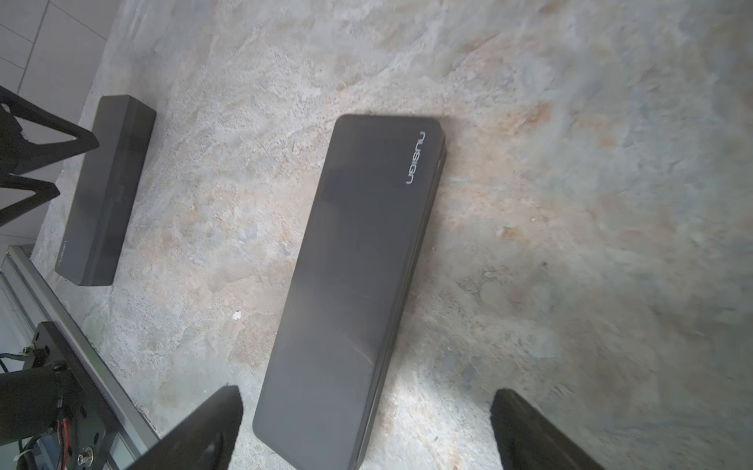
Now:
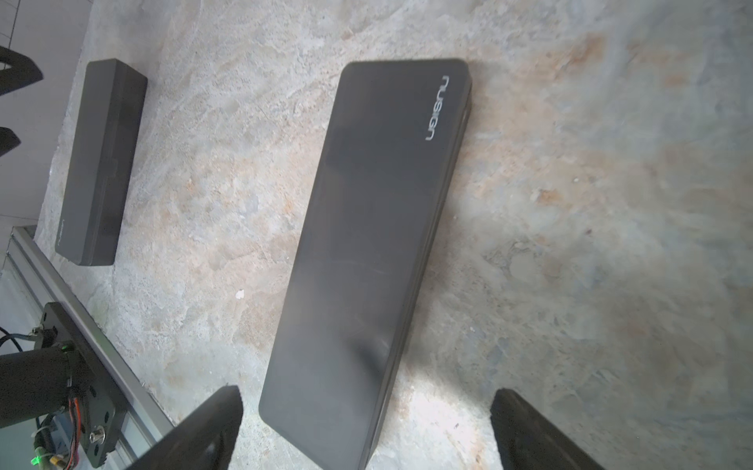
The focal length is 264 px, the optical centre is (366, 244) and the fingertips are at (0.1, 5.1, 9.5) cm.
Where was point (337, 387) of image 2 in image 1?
[327, 402]
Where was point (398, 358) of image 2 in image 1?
[383, 375]
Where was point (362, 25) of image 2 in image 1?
[354, 79]
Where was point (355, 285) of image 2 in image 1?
[345, 307]
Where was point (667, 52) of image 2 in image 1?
[600, 119]
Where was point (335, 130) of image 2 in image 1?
[329, 171]
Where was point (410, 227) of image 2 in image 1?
[393, 257]
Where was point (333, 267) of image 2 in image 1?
[325, 291]
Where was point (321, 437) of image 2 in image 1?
[311, 451]
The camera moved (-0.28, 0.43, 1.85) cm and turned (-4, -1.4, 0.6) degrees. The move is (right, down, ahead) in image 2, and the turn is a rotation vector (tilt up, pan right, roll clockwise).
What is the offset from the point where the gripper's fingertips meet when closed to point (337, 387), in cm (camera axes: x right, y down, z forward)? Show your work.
Same point in image 1: (327, 402)
Lens distortion: small
Without the rotation = (327, 402) rotated by (4, 1.4, -0.6) degrees = (336, 378)
Disparity in y = 378 - 387 = -9 px, too small to triangulate
Depth by eye ≈ 14.0 cm
Right of the camera ≈ -1.5 cm
Down from the camera ≈ 7.1 cm
Offset = (right, down, depth) - fingertips = (-1.5, 7.1, 14.0) - (0.1, 5.1, 9.5) = (-1.6, 2.0, 4.5) cm
Between the fingers? no
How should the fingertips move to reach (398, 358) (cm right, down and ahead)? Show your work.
Same point in image 1: (383, 375)
Lens distortion: small
Without the rotation = (383, 375) rotated by (4, 1.4, -0.6) degrees = (390, 353)
Disparity in x = 390 - 398 = -8 px, too small to triangulate
Depth by eye ≈ 14.2 cm
Right of the camera ≈ 1.7 cm
Down from the camera ≈ 5.7 cm
Offset = (right, down, depth) - fingertips = (1.7, 5.7, 14.2) - (0.1, 5.1, 9.5) = (1.6, 0.6, 4.7) cm
Between the fingers? no
